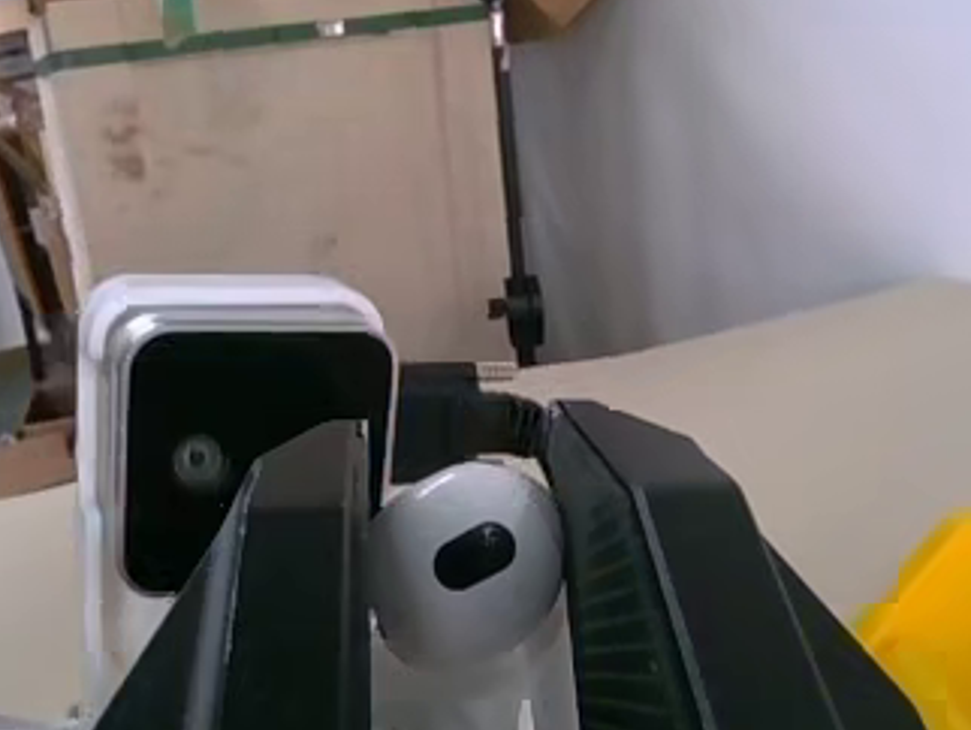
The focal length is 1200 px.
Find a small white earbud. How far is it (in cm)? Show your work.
Position in the image: (465, 550)
Opposite edges: (442, 473), (488, 654)
Apparent size = sqrt((488 - 442)**2 + (654 - 473)**2) = 187 px
Actual size ~ 1.5 cm
Distance = focal length * actual size / apparent size = 1200 * 1.5 / 187 = 9.6 cm
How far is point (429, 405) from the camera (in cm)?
19.3
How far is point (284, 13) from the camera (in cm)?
102.9
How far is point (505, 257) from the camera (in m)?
1.149
